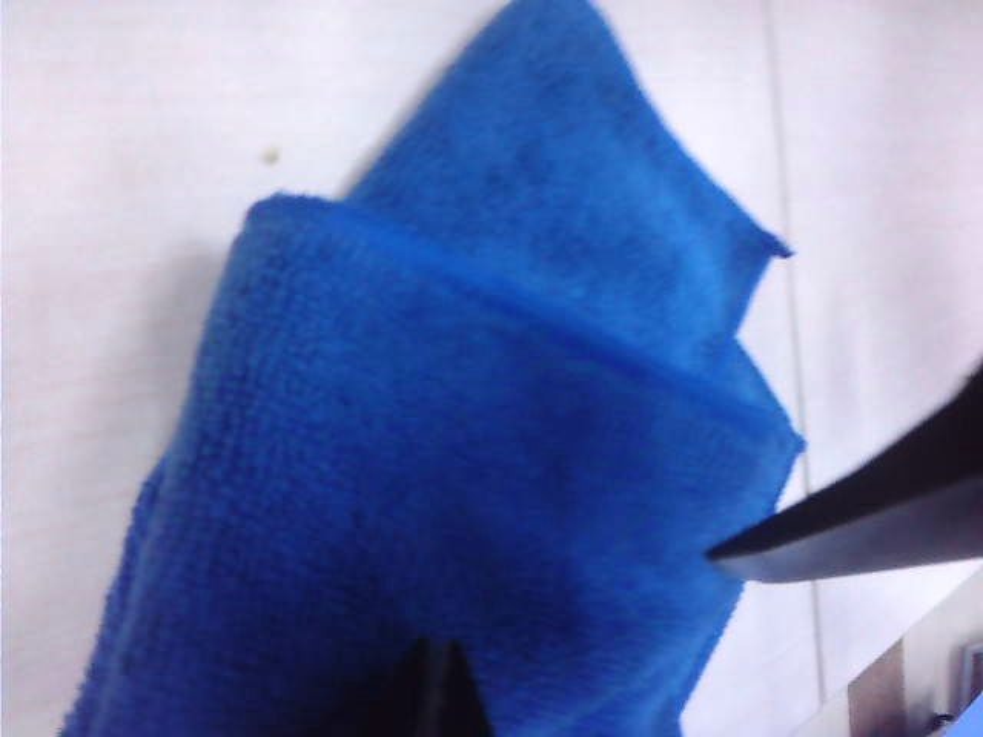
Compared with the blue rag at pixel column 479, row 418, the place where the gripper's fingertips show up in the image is lower.
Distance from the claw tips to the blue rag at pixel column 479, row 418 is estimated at 5.6 centimetres.
